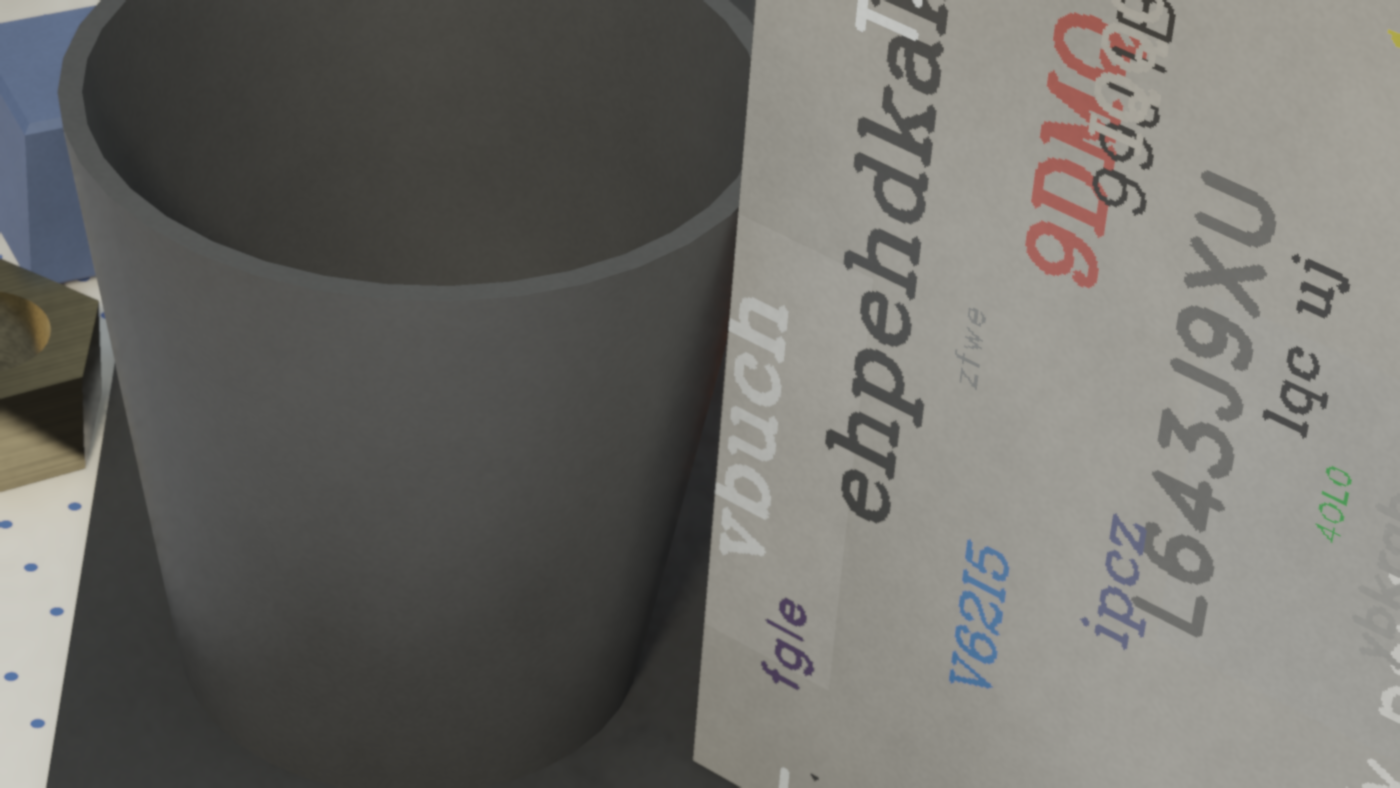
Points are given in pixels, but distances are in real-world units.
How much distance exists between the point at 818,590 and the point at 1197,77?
104mm

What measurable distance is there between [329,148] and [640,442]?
2.98 inches

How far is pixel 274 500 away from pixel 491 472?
0.028m

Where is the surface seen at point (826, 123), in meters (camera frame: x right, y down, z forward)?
(0.015, -0.032, 0.477)

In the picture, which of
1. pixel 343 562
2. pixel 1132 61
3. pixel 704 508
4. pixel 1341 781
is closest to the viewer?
pixel 1132 61

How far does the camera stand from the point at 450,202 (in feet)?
1.849

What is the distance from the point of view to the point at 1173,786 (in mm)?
493

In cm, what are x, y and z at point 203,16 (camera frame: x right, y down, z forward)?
(-6.5, -4.9, 53.6)

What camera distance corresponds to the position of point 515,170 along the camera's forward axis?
0.559 metres

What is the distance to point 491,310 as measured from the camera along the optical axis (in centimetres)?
47.7

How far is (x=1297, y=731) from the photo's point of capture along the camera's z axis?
476 millimetres

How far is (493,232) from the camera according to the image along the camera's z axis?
0.565 meters

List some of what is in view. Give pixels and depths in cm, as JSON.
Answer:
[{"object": "cup", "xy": [412, 436], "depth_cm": 49.0}]

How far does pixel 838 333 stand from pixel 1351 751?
0.079 meters

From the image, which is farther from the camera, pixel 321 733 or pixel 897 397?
pixel 321 733

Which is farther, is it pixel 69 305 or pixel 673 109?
pixel 69 305

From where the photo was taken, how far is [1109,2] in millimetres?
443

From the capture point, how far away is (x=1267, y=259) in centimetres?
44.6
